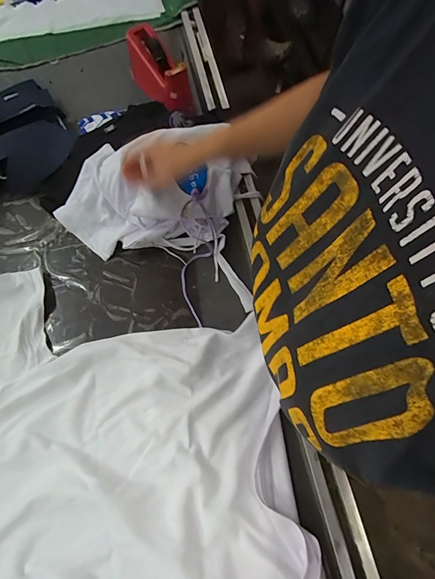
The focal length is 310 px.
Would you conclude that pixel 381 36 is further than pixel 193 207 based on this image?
No

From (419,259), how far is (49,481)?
23.10 inches

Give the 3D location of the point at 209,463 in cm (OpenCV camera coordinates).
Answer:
(-1.4, 27.6, 49.4)

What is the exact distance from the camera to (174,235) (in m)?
0.62

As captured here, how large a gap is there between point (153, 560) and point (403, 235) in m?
0.55

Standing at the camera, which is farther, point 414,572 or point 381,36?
point 414,572

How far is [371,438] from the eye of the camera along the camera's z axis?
206 millimetres

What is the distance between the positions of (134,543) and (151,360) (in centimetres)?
26.7

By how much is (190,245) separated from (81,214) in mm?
223

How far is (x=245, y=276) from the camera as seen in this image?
23.23 inches

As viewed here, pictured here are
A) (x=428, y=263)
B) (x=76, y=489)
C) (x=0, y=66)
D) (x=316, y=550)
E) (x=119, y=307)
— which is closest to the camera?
(x=428, y=263)

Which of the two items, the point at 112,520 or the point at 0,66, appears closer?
the point at 112,520

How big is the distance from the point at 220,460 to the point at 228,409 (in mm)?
75

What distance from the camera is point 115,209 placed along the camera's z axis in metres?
0.61

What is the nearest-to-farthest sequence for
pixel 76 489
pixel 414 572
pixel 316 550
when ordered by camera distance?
pixel 316 550 → pixel 76 489 → pixel 414 572

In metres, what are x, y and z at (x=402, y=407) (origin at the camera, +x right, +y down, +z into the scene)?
(0.104, 0.066, 0.175)

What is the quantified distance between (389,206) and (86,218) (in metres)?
0.57

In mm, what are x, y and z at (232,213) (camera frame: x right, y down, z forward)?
(31, -158, 639)

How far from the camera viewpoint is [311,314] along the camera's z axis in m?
0.25

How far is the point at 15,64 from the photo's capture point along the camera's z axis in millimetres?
817

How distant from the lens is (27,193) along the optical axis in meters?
0.69

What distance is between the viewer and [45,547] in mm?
464

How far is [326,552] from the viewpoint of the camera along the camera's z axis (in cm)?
44.3
